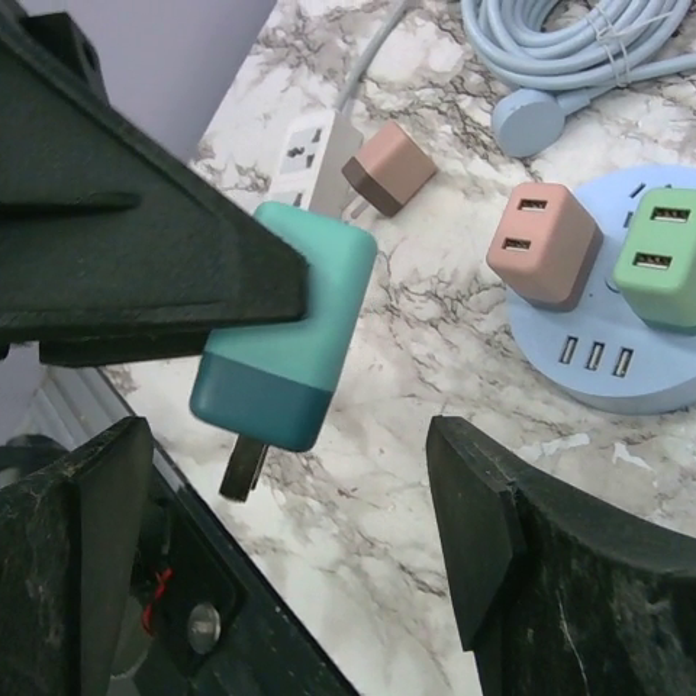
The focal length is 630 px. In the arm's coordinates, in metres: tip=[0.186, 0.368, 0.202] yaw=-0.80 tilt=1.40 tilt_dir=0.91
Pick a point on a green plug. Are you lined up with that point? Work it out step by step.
Green plug: pixel (679, 247)
Spot straight below the gripper: (290, 429)
Error right in the image ≈ 0.080 m
Error up in the image ≈ 0.077 m
Image right, in the arm's axes = (cos(yaw), sin(yaw)) = (cos(-0.80), sin(-0.80)) = (0.697, -0.717)
Image up, in the arm's axes = (-sin(yaw), cos(yaw)) = (0.717, 0.697)
Move = error right * image right + error up * image up = 0.080 * (0.697, -0.717) + 0.077 * (0.717, 0.697) = (0.111, -0.004) m
New position = tip + move = (0.186, 0.368) + (0.111, -0.004) = (0.297, 0.364) m
Distance to move = sqrt(0.111^2 + (-0.004)^2) = 0.111 m
Lined up (within 0.02 m)? 0.111 >= 0.02, so no
